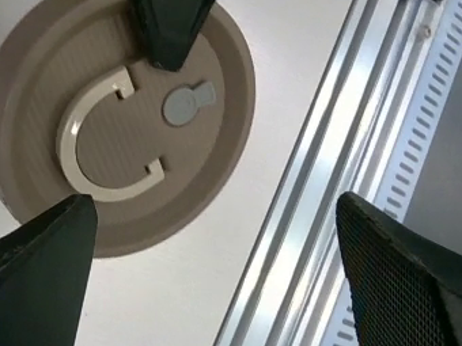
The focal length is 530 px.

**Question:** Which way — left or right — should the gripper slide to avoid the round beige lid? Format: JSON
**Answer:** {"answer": "right"}

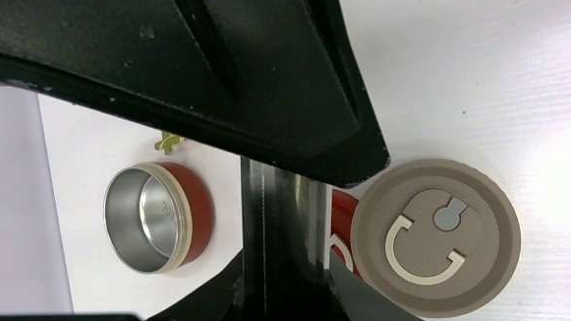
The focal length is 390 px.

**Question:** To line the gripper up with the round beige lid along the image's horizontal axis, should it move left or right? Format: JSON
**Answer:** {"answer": "right"}

